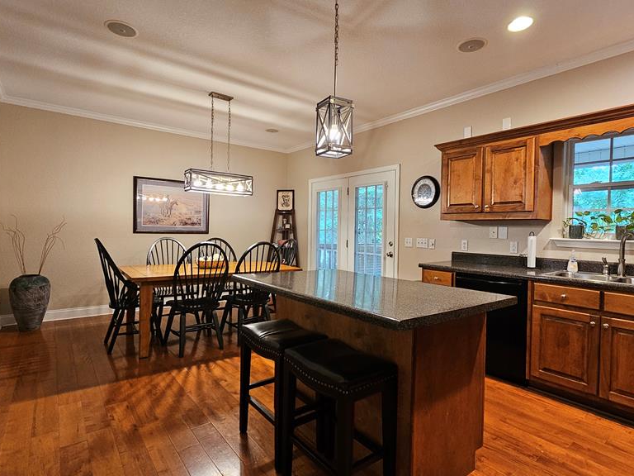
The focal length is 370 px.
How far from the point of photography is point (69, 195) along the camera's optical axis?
459cm

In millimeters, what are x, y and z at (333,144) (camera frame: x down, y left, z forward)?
(-532, -92, 2106)

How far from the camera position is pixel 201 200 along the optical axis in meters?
5.56

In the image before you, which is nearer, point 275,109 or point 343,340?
point 343,340

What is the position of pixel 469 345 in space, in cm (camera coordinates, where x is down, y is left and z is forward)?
(50, -71, 174)

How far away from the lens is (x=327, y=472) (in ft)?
5.51

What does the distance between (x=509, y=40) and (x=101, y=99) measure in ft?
13.5

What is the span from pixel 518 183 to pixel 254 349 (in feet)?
8.44

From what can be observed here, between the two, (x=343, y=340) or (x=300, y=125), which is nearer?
(x=343, y=340)

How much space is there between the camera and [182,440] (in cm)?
209

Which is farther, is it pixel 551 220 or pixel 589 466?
pixel 551 220

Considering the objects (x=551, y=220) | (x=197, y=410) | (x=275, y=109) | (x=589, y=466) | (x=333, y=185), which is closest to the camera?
(x=589, y=466)

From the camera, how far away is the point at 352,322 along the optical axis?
187cm

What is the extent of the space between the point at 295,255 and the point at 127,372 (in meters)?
3.51

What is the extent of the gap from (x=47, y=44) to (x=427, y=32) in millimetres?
2944

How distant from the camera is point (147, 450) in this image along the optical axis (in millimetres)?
1977

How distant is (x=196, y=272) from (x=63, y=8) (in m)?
2.24

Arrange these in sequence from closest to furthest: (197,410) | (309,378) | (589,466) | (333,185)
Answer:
(309,378)
(589,466)
(197,410)
(333,185)

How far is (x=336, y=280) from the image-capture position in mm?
2191

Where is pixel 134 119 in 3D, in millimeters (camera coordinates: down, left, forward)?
(-1567, 2415, 4914)

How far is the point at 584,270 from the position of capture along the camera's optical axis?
9.81 feet

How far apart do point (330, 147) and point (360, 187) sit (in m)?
3.01

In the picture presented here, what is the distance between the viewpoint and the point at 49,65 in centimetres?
334
